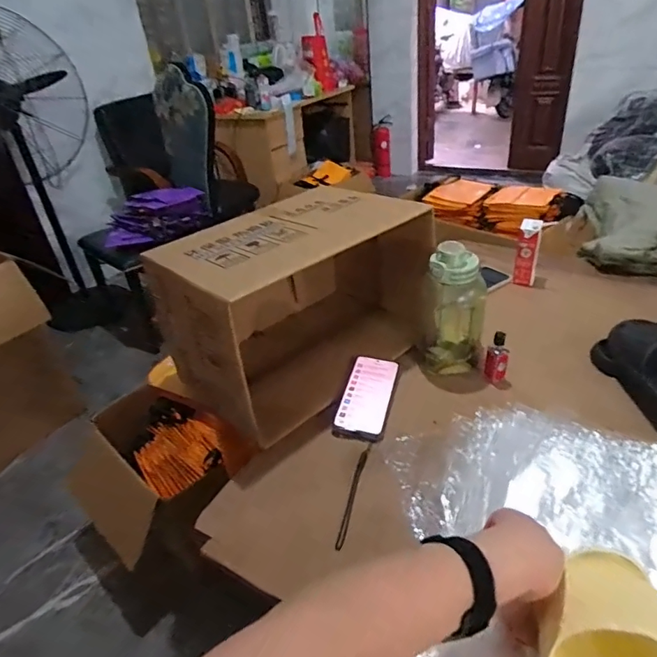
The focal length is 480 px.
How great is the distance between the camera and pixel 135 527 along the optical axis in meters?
1.408

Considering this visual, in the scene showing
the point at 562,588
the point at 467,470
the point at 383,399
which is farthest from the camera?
the point at 383,399

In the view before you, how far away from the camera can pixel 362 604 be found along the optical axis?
0.335 meters

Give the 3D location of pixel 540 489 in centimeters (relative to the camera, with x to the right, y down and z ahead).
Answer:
(26.3, 20.0, 59.3)

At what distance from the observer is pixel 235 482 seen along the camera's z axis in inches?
26.09

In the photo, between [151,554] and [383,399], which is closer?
[383,399]

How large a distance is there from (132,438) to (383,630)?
1246 mm

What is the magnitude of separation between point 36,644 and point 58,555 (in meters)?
0.208

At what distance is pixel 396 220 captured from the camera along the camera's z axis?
0.768m

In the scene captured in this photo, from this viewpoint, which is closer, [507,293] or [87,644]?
[507,293]

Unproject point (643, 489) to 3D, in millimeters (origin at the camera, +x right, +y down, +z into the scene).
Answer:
(378, 192, 571)

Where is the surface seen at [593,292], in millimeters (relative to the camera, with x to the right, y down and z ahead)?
(592, -81, 1054)

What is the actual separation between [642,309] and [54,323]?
237.0 centimetres

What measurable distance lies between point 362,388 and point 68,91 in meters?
1.933

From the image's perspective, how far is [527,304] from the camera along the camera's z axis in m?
1.024

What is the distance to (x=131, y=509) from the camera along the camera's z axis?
1.411 meters

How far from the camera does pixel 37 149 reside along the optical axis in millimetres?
2053

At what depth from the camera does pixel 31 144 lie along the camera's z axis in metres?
1.998

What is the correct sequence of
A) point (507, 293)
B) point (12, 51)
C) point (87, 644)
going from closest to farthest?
point (507, 293)
point (87, 644)
point (12, 51)

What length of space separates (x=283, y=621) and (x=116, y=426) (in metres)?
1.251

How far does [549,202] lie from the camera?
234.9 centimetres

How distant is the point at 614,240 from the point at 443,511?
33.09 inches

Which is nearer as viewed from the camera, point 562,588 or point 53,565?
point 562,588
